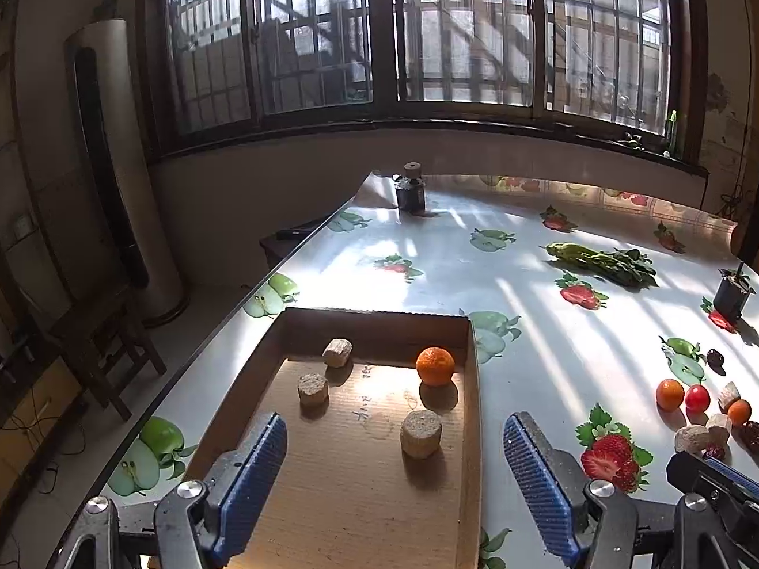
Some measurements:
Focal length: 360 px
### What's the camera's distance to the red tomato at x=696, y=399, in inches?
10.1 in

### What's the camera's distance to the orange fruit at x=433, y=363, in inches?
12.2 in

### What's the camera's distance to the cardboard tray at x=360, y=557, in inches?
7.9 in

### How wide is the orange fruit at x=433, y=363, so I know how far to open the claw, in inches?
1.4 in

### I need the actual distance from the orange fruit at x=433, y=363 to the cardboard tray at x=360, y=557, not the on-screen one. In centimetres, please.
17.5 cm

